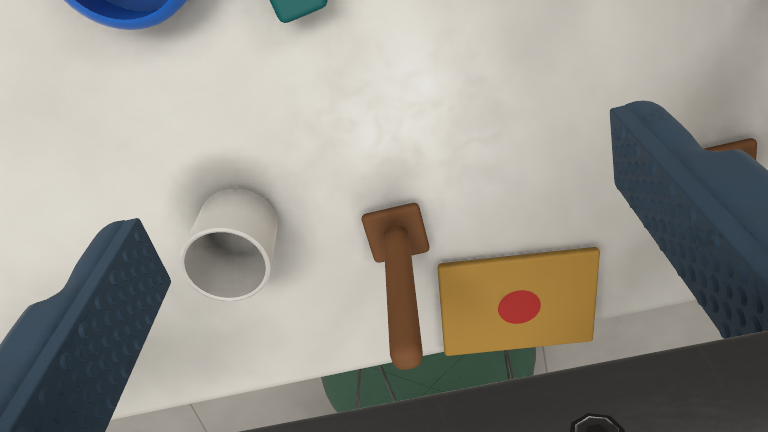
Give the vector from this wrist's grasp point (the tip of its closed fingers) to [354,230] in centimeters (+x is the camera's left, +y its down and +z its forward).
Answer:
(2.6, 1.8, 46.4)

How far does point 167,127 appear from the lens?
55.7 cm

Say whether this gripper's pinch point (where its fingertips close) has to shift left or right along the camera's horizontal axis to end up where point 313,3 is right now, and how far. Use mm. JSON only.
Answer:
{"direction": "left", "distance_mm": 49}

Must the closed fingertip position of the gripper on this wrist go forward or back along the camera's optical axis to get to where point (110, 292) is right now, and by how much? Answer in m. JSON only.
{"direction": "back", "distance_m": 0.020}

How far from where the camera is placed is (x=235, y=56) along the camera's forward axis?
0.527 m

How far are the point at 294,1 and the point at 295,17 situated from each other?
0.039 feet

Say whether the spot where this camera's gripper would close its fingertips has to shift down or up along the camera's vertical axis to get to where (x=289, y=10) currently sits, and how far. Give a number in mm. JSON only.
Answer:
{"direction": "up", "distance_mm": 147}

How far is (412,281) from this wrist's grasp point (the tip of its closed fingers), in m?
0.389

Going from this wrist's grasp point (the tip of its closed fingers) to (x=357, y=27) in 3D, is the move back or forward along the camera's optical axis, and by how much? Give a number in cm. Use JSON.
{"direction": "forward", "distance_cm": 36.5}

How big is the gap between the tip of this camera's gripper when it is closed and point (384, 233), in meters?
0.451

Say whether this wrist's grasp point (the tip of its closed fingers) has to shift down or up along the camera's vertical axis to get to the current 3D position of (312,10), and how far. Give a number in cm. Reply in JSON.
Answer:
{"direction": "up", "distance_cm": 14.7}

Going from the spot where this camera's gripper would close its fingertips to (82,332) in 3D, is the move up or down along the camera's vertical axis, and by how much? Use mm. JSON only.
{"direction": "down", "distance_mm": 26}

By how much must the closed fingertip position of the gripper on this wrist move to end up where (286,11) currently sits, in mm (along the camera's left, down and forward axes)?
(69, -146, 318)

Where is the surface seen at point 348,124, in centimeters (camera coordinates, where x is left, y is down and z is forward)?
(3.1, -8.0, 56.0)

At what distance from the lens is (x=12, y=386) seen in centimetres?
10.6

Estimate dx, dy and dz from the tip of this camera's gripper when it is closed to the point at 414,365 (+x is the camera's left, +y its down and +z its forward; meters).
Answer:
(-0.024, 0.113, 0.315)

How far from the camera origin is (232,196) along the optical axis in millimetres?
571

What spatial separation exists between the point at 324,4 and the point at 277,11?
0.114ft

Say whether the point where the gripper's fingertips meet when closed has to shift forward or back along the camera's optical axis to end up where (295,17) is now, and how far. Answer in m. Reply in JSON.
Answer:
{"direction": "forward", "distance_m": 0.322}

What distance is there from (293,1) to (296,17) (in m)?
0.012
